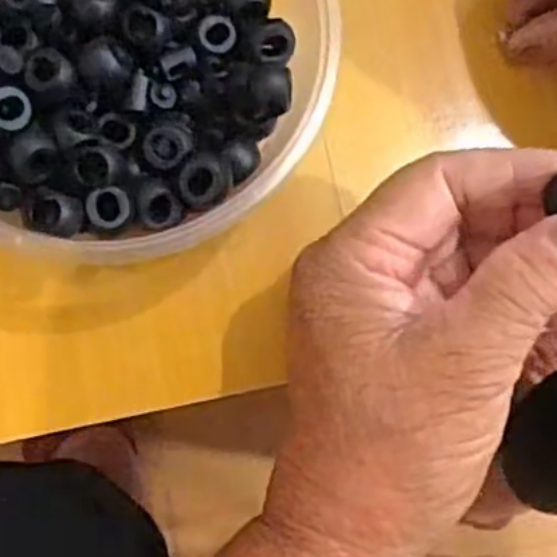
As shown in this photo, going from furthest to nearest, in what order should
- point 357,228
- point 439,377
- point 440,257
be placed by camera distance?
point 440,257 > point 357,228 > point 439,377

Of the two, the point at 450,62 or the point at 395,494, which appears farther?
the point at 450,62

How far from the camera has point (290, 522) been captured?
231 mm

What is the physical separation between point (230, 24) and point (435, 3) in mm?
88

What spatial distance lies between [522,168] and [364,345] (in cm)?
6.8

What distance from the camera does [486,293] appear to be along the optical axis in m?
0.23

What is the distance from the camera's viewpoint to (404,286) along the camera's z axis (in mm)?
240

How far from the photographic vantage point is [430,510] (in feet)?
0.73

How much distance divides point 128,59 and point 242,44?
42mm

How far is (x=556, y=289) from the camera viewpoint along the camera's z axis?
22.9 centimetres

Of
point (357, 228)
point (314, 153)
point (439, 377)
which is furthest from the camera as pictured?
point (314, 153)

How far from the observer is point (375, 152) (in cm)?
30.8

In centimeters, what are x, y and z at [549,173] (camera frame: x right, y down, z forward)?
(7.6, -3.0, 23.8)

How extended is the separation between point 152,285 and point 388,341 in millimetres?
101

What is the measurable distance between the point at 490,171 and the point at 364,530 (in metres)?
0.10

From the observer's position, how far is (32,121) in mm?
253

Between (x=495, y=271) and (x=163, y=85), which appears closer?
(x=495, y=271)

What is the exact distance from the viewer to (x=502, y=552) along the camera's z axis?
2.512 ft

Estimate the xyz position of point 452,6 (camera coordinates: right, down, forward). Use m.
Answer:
(0.067, -0.105, 0.318)

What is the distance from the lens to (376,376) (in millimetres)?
222

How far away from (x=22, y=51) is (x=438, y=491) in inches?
7.00

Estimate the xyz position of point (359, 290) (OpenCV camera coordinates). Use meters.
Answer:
(0.022, 0.003, 0.235)

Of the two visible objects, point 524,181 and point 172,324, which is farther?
point 172,324
